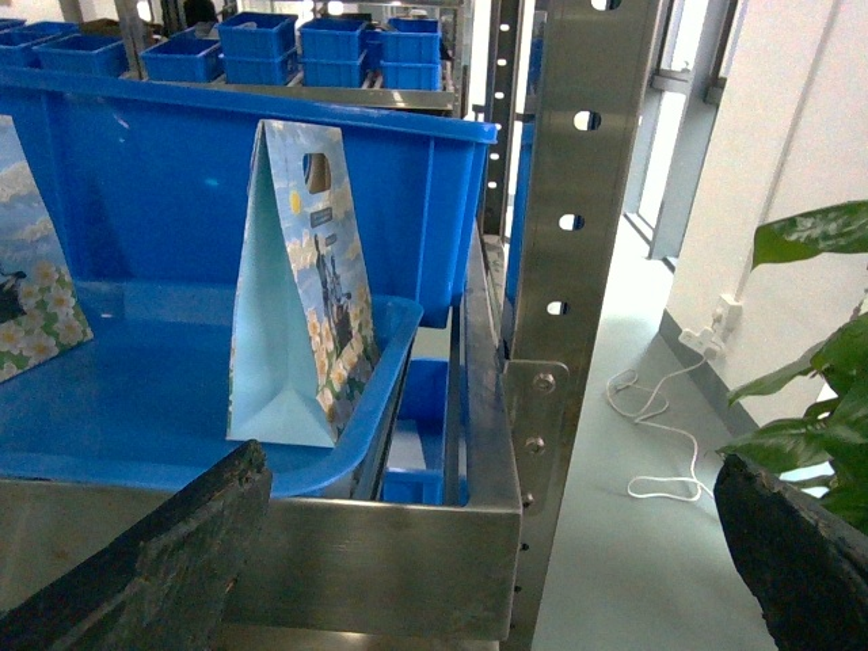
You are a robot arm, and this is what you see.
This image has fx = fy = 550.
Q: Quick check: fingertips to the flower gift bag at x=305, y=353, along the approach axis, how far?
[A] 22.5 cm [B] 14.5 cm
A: B
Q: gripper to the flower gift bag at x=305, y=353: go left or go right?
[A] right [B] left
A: B
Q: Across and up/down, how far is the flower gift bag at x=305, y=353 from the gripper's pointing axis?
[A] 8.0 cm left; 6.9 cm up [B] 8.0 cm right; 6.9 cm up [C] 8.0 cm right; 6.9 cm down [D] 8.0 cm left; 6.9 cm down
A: D
